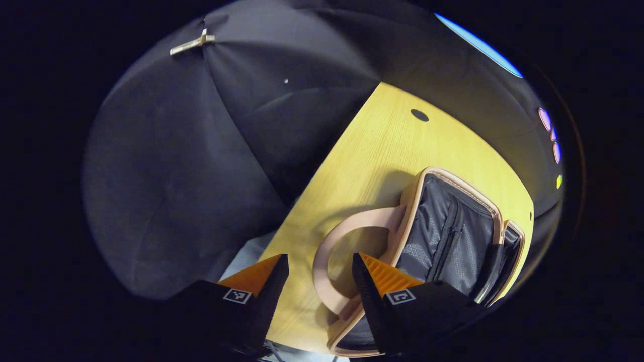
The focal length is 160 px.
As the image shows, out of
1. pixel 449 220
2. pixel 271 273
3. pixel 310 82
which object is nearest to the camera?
pixel 271 273

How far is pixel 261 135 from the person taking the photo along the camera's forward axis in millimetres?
375

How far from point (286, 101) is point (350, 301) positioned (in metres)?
0.475

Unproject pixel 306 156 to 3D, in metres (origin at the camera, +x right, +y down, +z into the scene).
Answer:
(-0.047, -0.097, 0.489)

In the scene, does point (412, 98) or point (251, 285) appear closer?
point (251, 285)

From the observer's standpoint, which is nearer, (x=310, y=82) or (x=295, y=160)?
(x=310, y=82)

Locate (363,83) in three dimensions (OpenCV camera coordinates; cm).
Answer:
(13.2, -36.1, 40.7)

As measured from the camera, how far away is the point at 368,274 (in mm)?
97

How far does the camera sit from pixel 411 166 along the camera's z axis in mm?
264

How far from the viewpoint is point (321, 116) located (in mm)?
442

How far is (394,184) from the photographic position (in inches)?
9.54

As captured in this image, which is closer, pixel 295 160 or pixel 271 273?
pixel 271 273

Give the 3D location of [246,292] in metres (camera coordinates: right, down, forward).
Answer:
(-0.040, 0.067, 0.060)

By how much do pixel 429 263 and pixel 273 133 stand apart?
448 mm

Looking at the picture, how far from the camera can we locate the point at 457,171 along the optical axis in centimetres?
26.8

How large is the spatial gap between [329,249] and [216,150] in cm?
31.5

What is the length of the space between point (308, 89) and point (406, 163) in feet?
1.108

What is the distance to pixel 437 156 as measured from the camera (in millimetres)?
283

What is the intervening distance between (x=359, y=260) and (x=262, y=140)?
380mm

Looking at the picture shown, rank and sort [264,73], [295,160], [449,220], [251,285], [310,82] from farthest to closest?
[295,160]
[310,82]
[264,73]
[449,220]
[251,285]

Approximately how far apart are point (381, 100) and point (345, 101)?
0.403ft

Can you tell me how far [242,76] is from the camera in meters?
0.256

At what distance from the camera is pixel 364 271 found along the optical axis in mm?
102
